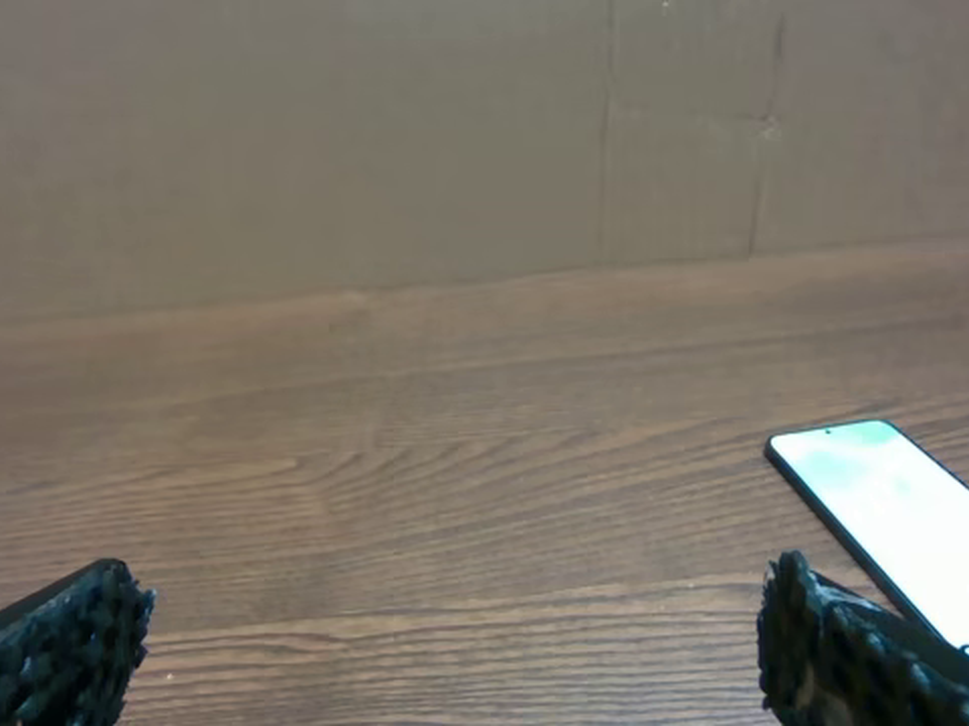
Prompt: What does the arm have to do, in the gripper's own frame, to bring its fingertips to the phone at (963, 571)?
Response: 8.7 inches to the right, 5.3 inches down, 5.7 inches forward

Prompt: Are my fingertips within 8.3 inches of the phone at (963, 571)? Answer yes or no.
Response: no

